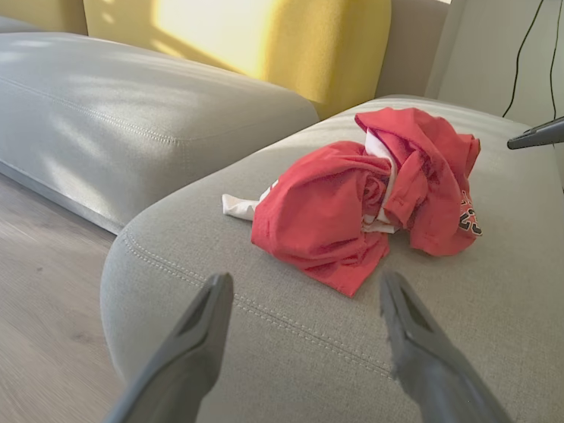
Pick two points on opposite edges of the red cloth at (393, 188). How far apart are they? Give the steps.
True size ~ 24.9 cm
Endpoints: (256, 245), (478, 154)
Size in the image = sqrt((478 - 256)**2 + (245 - 154)**2) = 240 px
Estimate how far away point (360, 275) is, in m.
0.357
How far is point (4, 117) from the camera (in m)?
0.870
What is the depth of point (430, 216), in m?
0.381
